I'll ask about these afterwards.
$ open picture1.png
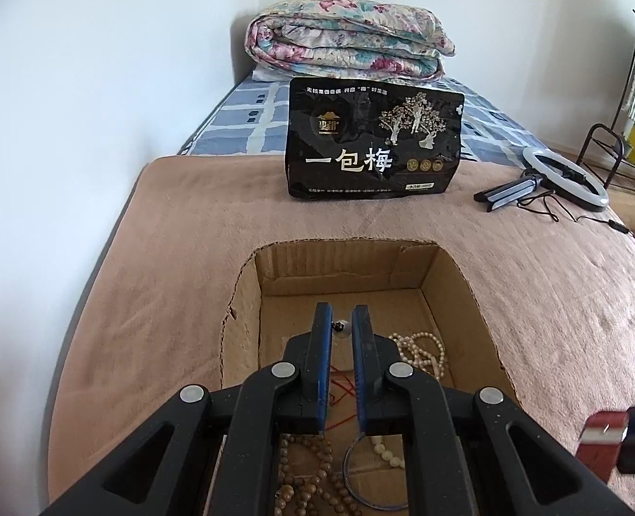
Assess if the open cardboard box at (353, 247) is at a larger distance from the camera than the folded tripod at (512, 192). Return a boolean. false
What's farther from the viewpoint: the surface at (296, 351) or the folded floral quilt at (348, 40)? The folded floral quilt at (348, 40) sits farther back.
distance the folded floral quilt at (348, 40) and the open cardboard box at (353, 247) Somewhere around 89.0 centimeters.
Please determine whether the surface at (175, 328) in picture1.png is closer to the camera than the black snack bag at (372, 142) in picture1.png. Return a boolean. true
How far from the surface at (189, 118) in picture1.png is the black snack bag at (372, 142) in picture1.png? About 44.3 centimeters.
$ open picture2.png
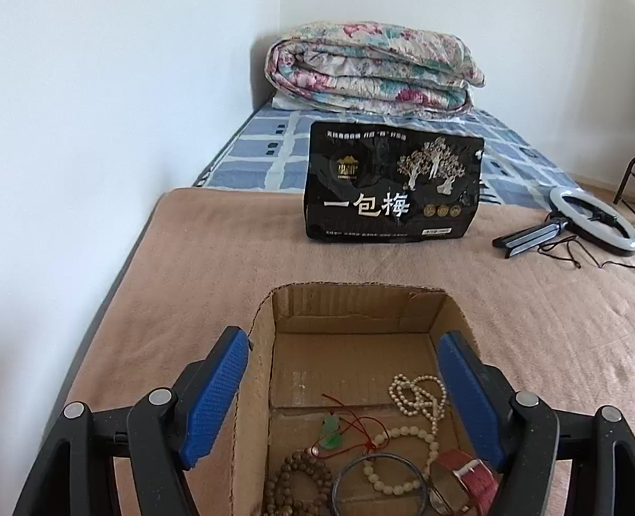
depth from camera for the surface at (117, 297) It's roughly 31.9 centimeters from the lens.
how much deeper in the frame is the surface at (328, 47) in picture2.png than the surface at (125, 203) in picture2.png The surface at (328, 47) in picture2.png sits 46.5 centimeters further back.
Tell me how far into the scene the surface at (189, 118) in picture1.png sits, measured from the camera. It's about 54.8 centimeters away.
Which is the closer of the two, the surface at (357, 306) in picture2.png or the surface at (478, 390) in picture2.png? That's the surface at (478, 390) in picture2.png.
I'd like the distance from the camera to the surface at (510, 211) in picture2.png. About 50.2 centimeters.
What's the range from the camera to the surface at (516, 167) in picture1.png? Depth: 48.4 centimeters.
